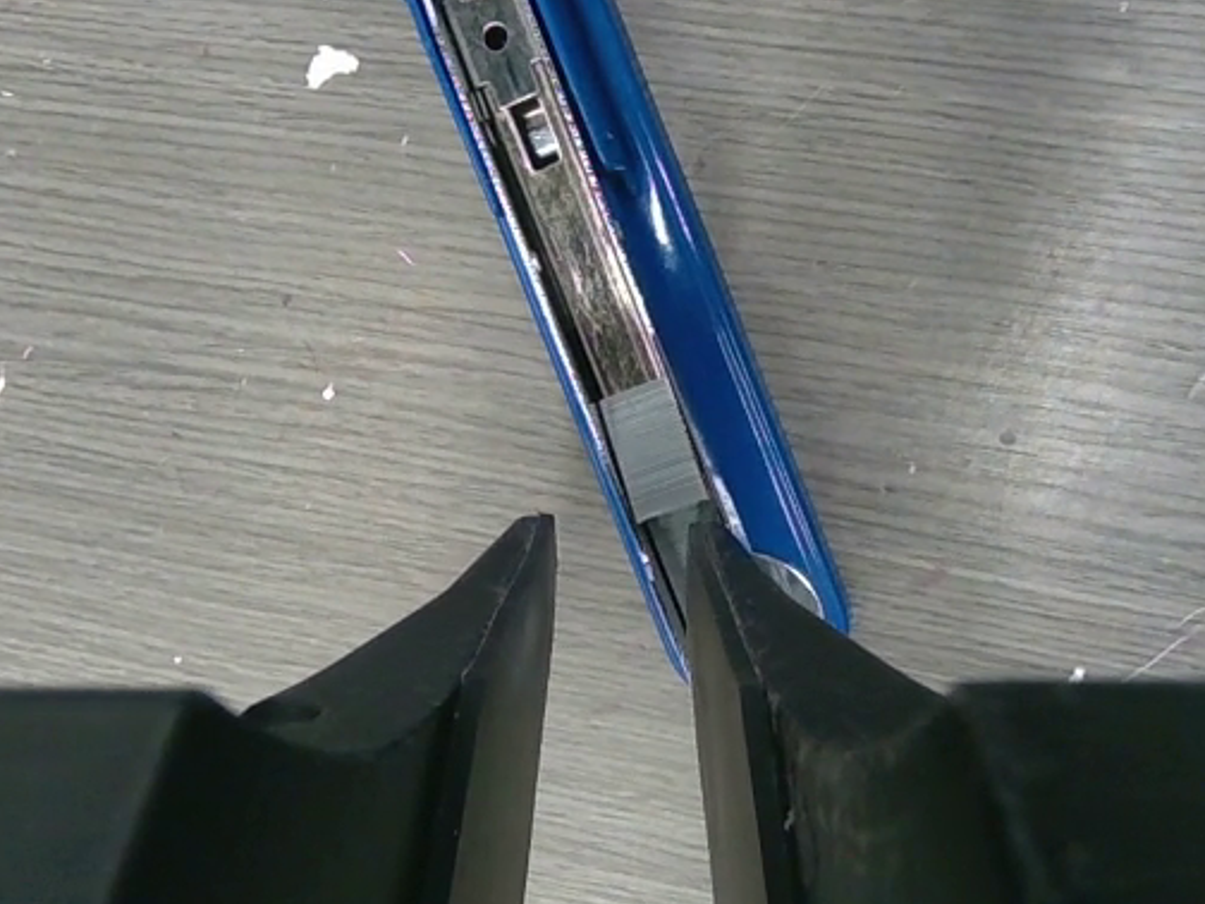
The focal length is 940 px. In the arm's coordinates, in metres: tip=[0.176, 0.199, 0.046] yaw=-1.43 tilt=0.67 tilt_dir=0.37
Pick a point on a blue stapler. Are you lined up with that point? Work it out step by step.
Blue stapler: pixel (682, 276)
Going straight down, the gripper lands at: (628, 526)
Gap right in the image ≈ 0.006 m
Gap up in the image ≈ 0.041 m
Image right, in the arm's axes = (cos(yaw), sin(yaw)) = (cos(-1.43), sin(-1.43)) = (0.140, -0.990)
Image up, in the arm's axes = (-sin(yaw), cos(yaw)) = (0.990, 0.140)
Move = gap right * image right + gap up * image up = 0.006 * (0.140, -0.990) + 0.041 * (0.990, 0.140) = (0.041, 0.000) m
Target = tip + move = (0.176, 0.199) + (0.041, 0.000) = (0.217, 0.199) m
Distance to move = sqrt(0.041^2 + 0.000^2) = 0.041 m
Lined up (within 0.02 m)? 0.041 >= 0.02, so no
